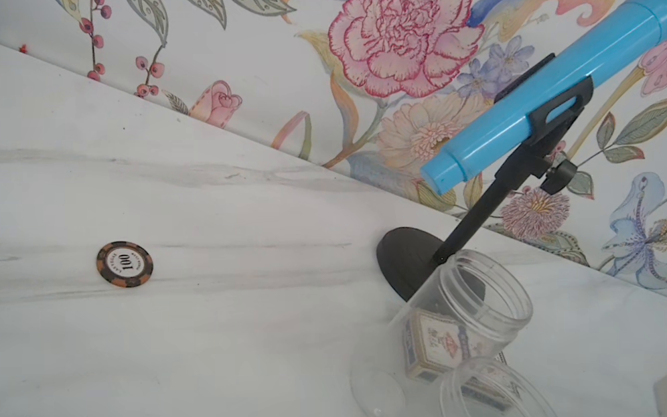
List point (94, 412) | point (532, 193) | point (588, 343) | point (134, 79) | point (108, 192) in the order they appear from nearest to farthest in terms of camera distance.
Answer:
point (94, 412)
point (108, 192)
point (134, 79)
point (588, 343)
point (532, 193)

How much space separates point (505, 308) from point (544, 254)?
0.42m

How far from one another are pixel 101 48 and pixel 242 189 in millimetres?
231

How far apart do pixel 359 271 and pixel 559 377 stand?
0.21 meters

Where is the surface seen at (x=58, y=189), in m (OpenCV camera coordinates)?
(-0.216, -0.014, 0.322)

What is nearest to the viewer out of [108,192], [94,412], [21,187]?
[94,412]

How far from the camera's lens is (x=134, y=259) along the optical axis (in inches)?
12.16

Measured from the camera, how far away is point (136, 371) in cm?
25.1

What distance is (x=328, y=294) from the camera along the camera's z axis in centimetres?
38.7

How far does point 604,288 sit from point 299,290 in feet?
1.57

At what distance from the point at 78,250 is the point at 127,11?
28.7 cm

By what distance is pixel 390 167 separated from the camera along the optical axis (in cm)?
60.9

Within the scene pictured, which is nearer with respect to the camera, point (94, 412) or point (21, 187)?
point (94, 412)

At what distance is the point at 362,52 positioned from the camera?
522mm

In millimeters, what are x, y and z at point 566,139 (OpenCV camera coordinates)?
(276, -77, 619)

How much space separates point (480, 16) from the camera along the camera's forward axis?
0.52 meters

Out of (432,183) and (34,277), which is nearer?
(34,277)

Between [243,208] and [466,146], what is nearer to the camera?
[466,146]

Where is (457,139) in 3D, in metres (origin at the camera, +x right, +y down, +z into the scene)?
(0.085, -0.046, 0.353)

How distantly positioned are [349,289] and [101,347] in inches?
8.54

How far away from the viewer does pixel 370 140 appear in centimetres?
58.4

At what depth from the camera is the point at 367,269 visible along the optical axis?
0.44 m

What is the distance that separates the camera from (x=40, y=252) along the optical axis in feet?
0.90
